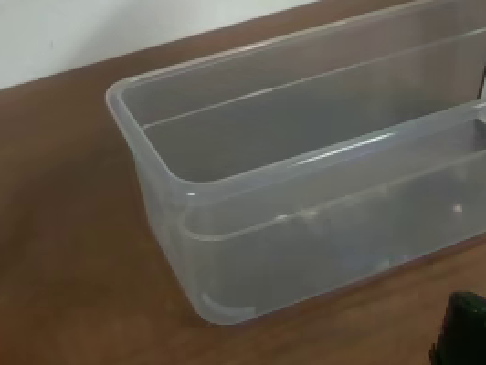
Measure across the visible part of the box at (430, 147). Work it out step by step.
Physical size ≈ 15.7 cm
Endpoints: (385, 10), (461, 239)
Size in pixels = √((461 − 385)² + (239 − 10)²) = 241 px
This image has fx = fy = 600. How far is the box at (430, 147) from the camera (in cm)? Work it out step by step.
Distance from the camera = focal length × physical size ÷ size in pixels = 600 × 15.7 ÷ 241 = 39.1 cm
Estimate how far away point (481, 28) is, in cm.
42.8
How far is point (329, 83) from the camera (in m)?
0.41
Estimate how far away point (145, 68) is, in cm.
64.3
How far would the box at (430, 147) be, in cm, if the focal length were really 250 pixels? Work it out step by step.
Distance from the camera = focal length × physical size ÷ size in pixels = 250 × 15.7 ÷ 241 = 16.3 cm
